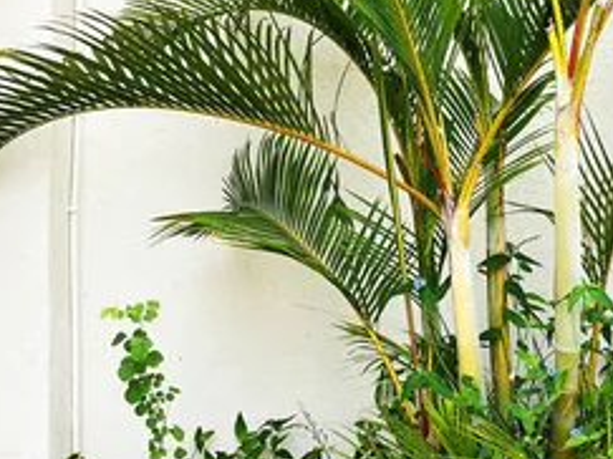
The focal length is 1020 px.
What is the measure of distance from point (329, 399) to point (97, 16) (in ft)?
5.27

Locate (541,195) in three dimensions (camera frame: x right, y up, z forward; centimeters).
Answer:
(87, 13, 375)

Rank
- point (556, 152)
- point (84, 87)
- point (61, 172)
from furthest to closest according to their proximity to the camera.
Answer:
1. point (61, 172)
2. point (84, 87)
3. point (556, 152)

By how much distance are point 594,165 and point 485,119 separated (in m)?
0.52

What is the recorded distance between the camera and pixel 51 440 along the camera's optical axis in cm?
377

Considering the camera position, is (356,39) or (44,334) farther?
(44,334)

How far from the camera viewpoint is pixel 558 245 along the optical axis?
9.09ft

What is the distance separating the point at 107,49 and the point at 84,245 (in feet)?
3.38

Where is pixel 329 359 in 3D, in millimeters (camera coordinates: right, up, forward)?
(88, -485, 3830)

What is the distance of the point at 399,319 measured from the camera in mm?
3765

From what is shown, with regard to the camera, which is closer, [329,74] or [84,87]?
[84,87]

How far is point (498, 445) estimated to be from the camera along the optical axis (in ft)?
8.29

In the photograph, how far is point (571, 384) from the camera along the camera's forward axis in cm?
273

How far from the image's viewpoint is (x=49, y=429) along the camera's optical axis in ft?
12.3

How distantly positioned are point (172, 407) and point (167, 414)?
3 cm

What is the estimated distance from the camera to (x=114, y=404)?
392 cm

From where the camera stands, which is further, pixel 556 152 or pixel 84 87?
pixel 84 87

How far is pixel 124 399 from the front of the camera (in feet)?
12.6

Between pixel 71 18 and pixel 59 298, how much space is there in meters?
1.05

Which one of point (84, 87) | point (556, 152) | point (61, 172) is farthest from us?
point (61, 172)

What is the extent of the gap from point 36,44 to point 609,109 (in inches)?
83.7

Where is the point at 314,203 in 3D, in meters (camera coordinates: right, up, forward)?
(0.03, 0.09, 3.39)

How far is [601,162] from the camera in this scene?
11.7 ft
